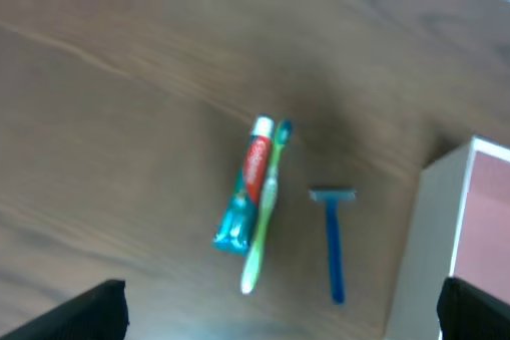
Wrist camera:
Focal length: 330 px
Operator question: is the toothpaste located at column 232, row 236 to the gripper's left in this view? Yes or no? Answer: Yes
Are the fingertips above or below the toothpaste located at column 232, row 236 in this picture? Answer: Below
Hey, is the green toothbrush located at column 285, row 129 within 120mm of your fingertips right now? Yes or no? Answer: No
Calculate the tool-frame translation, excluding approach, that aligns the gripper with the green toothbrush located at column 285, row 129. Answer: Right: 1.0cm, down: 3.8cm
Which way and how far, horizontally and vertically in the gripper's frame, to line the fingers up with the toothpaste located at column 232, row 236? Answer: Left: 4.2cm, down: 11.7cm
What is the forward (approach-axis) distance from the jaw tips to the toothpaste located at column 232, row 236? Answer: 19.2cm
